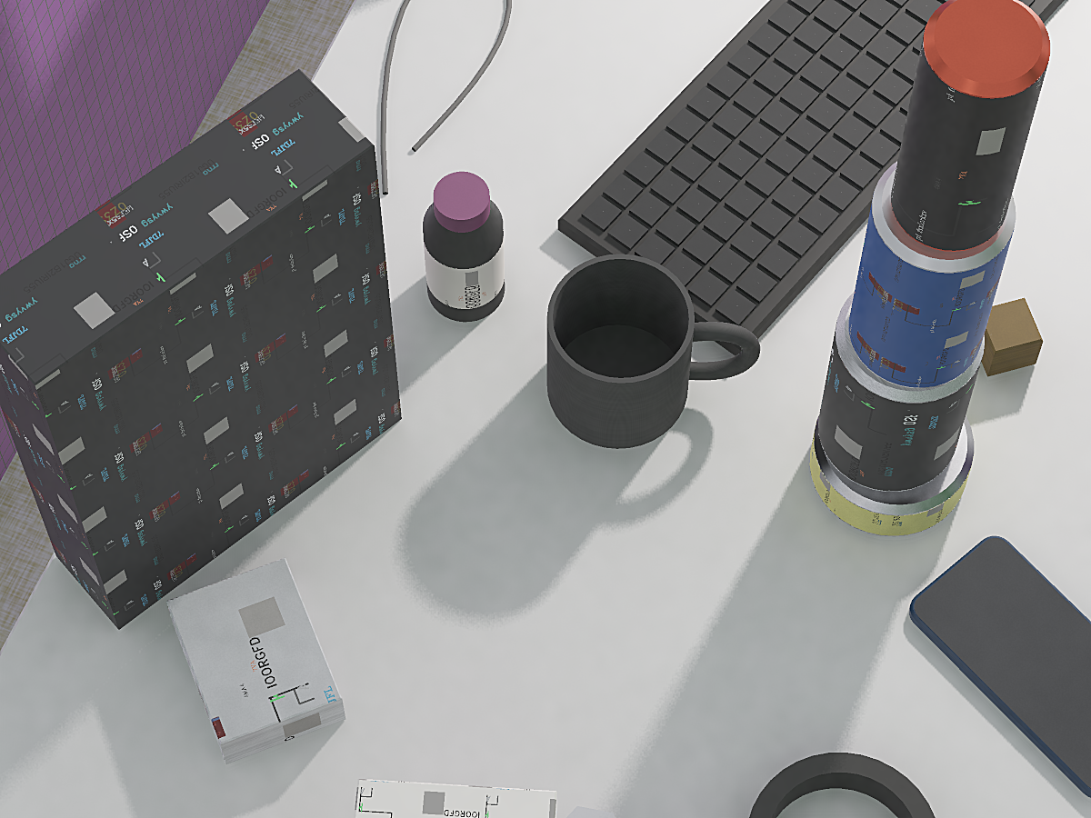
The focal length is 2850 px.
Input: From where the camera stands, is the box @ (202, 346) or the mug @ (625, 340) closer?
Output: box
Input: Can you tell me which is farther away, the can @ (968, 121) or the bottle @ (464, 249)?
Output: bottle
Input: Is it more than 1 meter from the camera to the spot at pixel (1030, 622)? Write 1 for yes and 0 for no.
Output: 1
Input: Looking at this photo, what's the depth of the spot at pixel (883, 625) in meters? Number only.
Output: 1.50
Input: Who's farther from the camera here, the spot at pixel (64, 219) or the spot at pixel (1020, 590)?
Output: spot at pixel (64, 219)
Input: Could you estimate how far the spot at pixel (1086, 653) is from the camera in meters? Number only.
Output: 1.48
Input: How far back from the lens is the spot at pixel (917, 43) in meters? Number only.
Output: 1.65
Input: does the camera sit more than 2.5 meters from the spot at pixel (918, 10)
Write 1 for yes and 0 for no.
Output: 0
